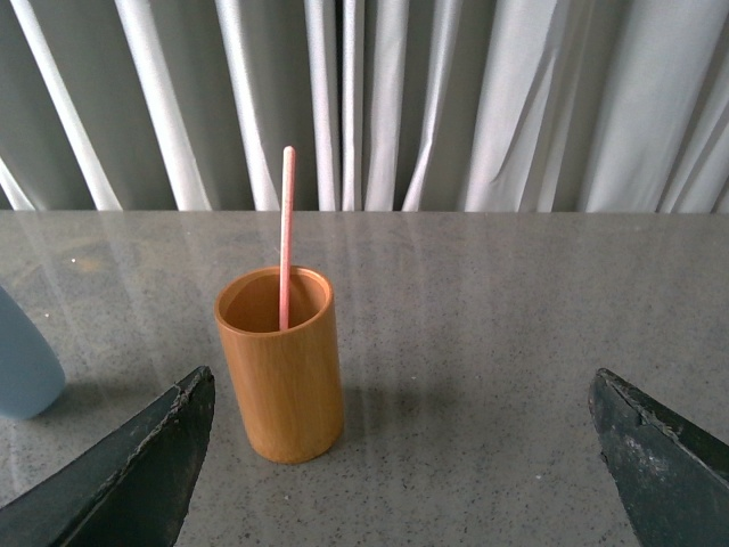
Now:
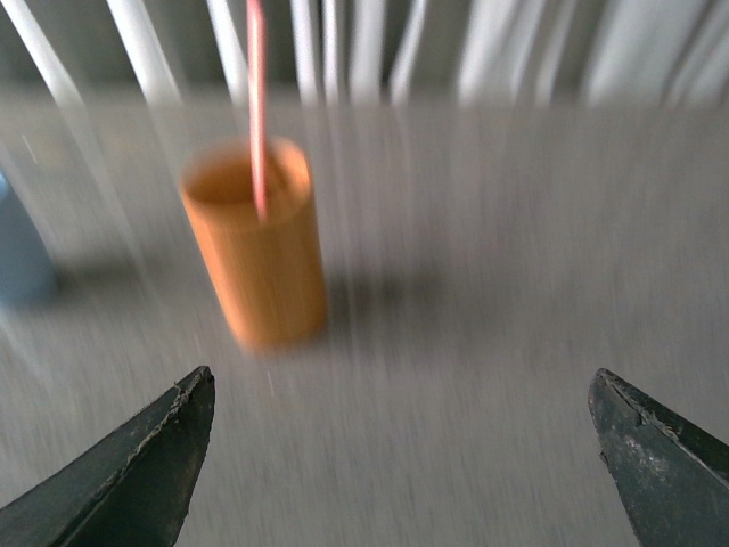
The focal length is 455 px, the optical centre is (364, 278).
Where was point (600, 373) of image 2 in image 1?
on the gripper
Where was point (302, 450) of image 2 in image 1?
out of view
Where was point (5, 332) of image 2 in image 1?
hidden
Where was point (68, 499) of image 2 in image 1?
on the gripper
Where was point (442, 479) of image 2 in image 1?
out of view
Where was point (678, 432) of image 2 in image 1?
on the gripper
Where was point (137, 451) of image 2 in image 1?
on the gripper
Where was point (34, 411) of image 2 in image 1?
out of view
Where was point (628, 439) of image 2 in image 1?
on the gripper
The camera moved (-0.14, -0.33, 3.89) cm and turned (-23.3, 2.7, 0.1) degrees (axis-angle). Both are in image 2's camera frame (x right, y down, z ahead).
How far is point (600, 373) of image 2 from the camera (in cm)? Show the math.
In image 1: it moves with the camera, so can't triangulate
Depth ~ 9.8 cm
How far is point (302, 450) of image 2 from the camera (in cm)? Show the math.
In image 1: out of view, so can't triangulate
Depth ~ 26.9 cm
